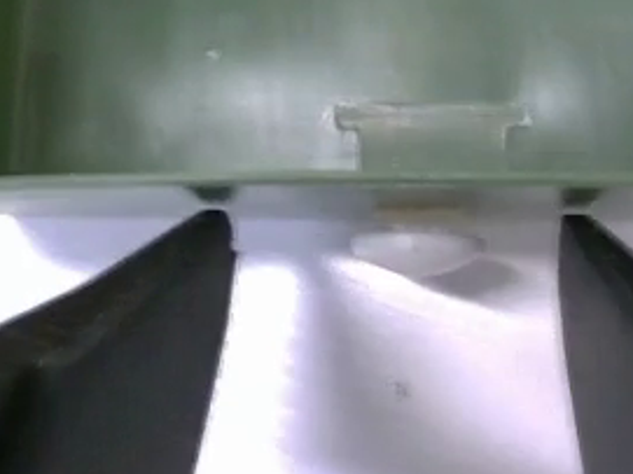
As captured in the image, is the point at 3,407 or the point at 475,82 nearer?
the point at 3,407

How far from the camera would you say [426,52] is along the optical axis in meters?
0.186

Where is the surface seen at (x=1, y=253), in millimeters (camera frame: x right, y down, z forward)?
(-65, 3, 202)

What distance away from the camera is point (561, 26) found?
7.10 inches

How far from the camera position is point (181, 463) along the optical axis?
13.0 cm

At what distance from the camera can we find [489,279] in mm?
181

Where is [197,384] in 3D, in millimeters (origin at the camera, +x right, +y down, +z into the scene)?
(-16, 20, 137)

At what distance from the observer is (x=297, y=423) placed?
0.187 metres

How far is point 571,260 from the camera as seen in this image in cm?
13.9

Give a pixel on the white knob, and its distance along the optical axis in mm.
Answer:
(412,248), 182 mm

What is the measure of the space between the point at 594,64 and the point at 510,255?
0.042 meters

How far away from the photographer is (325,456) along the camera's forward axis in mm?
186

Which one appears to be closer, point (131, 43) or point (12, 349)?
point (12, 349)

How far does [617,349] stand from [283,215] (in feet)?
0.292

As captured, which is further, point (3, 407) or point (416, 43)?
point (416, 43)

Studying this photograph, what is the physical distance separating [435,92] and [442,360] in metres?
0.054

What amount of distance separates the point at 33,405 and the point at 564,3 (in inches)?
5.38

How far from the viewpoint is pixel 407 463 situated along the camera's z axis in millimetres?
183
